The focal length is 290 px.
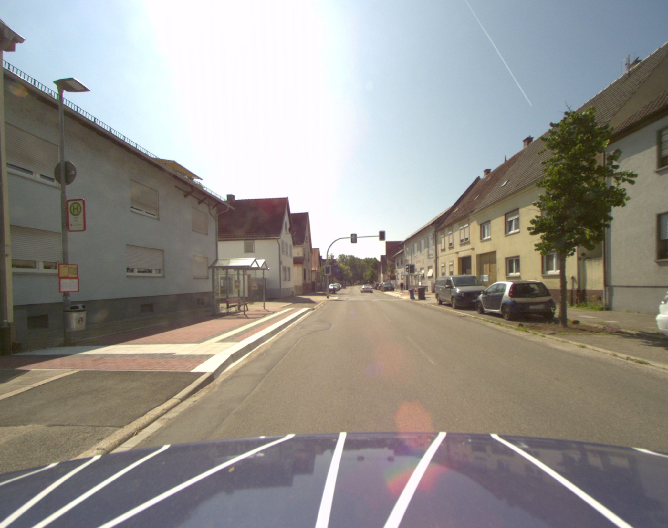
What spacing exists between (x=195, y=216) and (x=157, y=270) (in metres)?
4.88

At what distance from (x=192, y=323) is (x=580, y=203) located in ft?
44.9

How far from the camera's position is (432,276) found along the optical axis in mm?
35937

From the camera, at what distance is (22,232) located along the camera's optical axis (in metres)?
8.70

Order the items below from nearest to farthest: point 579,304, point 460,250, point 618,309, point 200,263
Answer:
1. point 618,309
2. point 579,304
3. point 200,263
4. point 460,250

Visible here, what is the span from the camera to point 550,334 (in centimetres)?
838

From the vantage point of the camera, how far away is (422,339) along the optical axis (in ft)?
27.2

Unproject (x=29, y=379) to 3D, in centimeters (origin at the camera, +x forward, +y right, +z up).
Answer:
(505, -515, -197)

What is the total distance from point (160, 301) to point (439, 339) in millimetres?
12777

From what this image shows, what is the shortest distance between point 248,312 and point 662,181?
18028 millimetres

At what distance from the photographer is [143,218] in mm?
13425

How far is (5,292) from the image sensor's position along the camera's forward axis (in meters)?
6.41

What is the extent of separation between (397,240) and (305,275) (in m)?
39.9

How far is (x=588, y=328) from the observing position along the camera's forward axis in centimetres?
900

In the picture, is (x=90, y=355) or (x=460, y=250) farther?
(x=460, y=250)

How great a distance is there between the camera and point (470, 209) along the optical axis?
26889 millimetres

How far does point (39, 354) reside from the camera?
6947mm

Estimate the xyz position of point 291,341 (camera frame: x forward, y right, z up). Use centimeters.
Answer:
(862, -124, -232)

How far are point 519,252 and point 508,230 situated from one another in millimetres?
2229

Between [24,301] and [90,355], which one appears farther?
[24,301]

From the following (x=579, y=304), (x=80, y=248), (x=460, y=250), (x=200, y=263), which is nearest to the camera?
(x=80, y=248)

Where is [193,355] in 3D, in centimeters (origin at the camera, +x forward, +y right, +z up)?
(631, -300, -200)

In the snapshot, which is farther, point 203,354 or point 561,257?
point 561,257
